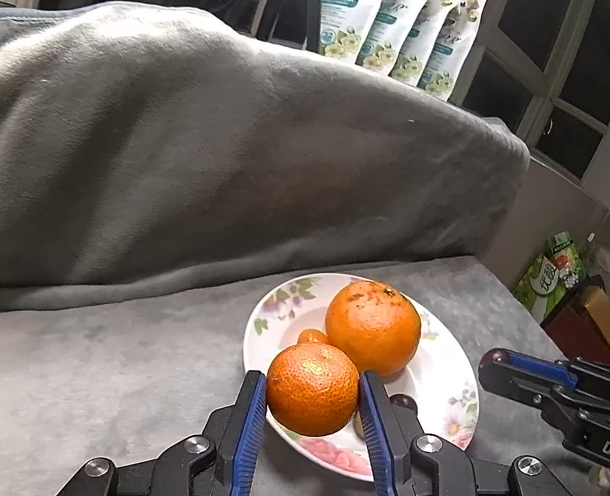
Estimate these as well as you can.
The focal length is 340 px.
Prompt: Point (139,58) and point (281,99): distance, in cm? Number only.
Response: 9.9

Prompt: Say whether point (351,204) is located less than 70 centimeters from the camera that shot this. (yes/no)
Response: Yes.

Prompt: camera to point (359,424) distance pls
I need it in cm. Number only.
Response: 19.6

